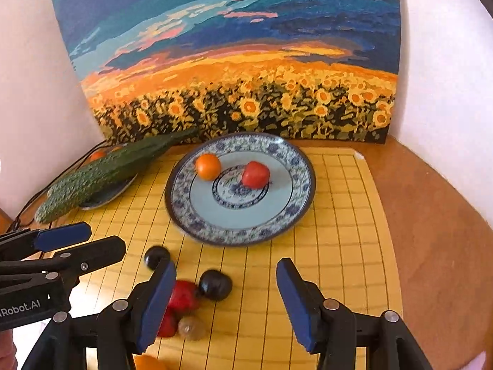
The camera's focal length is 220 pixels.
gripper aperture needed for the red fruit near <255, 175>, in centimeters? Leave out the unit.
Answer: 3
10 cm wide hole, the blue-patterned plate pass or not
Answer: No
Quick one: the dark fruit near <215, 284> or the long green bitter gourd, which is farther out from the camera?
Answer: long green bitter gourd
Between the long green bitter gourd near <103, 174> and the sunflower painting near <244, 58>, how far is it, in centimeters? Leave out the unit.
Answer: 24
